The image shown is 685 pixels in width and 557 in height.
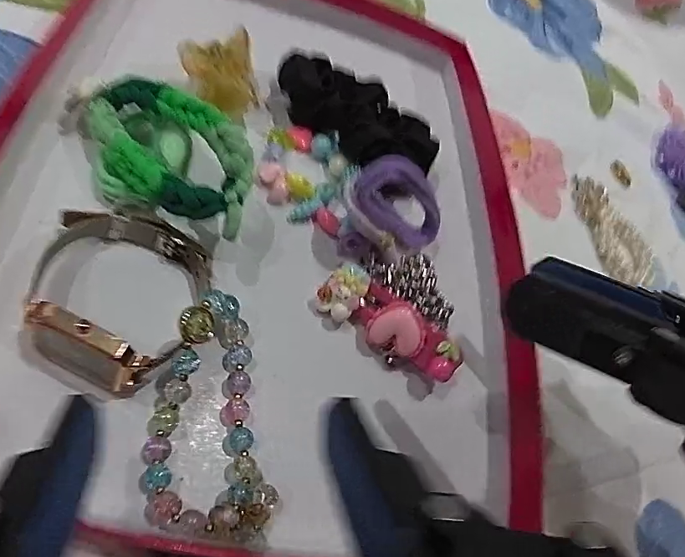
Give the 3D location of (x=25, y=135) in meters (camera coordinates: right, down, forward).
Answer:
(-0.116, -0.055, 0.162)

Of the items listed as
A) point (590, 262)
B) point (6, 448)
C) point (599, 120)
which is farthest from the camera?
point (599, 120)

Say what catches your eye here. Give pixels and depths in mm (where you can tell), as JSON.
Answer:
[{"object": "red-rimmed white tray", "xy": [507, 231], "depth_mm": 228}, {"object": "purple hair tie", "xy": [394, 206]}, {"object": "purple flower clip", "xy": [682, 151]}, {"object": "pink clip", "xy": [402, 331], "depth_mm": 185}, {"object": "green braided band", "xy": [151, 155]}, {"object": "gold watch", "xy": [89, 339], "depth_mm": 127}]

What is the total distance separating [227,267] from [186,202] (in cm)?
3.0

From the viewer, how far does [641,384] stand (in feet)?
0.413

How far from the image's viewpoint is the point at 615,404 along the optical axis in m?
0.247

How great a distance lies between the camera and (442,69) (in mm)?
314

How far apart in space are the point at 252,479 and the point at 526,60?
1.227 ft

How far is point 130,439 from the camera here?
13.9 centimetres

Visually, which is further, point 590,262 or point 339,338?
point 590,262

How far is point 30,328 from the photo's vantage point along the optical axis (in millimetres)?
139

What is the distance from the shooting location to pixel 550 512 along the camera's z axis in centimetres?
19.3

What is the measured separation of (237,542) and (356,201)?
0.125 m

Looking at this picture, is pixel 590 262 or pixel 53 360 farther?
pixel 590 262

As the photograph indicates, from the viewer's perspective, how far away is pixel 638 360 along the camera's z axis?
12.5 centimetres

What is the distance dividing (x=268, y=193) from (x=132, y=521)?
0.136 m

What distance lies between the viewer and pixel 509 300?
0.482 ft

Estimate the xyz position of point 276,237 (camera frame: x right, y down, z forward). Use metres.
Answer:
(-0.026, -0.016, 0.199)
